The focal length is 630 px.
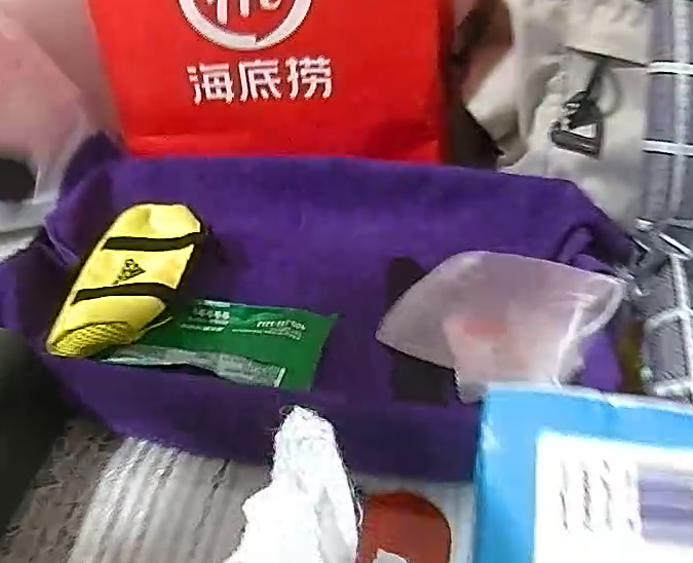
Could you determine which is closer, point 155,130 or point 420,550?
point 420,550

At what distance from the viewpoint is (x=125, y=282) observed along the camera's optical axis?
32.9 cm

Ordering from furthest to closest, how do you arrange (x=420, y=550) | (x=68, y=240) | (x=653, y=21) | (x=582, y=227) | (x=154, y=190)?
1. (x=154, y=190)
2. (x=68, y=240)
3. (x=582, y=227)
4. (x=653, y=21)
5. (x=420, y=550)

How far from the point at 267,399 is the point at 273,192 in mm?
200

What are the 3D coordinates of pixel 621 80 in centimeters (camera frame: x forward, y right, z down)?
(34.5, 16.2, -12.8)

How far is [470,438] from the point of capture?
239 mm

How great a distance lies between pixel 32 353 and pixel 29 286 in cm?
9.3

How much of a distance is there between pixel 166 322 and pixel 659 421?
24.4 cm

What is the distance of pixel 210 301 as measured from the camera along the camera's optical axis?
1.127 ft

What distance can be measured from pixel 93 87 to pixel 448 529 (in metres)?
0.42

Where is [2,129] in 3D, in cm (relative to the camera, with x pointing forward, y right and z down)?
(39.1, -23.5, -11.8)

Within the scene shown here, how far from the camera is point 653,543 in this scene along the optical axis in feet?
0.53

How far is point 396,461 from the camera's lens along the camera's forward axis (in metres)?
0.25

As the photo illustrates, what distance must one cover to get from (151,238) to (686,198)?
0.30 metres

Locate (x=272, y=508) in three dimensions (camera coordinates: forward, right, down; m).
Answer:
(0.122, -0.015, 0.045)

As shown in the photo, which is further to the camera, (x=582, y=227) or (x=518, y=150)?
(x=518, y=150)

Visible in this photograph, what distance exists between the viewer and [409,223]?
1.307 feet

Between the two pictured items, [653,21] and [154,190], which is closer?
[653,21]

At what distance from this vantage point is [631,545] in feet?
0.53

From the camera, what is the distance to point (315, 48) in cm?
37.7

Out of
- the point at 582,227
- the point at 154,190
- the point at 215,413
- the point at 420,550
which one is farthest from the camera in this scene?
the point at 154,190

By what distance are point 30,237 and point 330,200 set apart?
0.749ft

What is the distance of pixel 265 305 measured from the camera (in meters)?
0.35
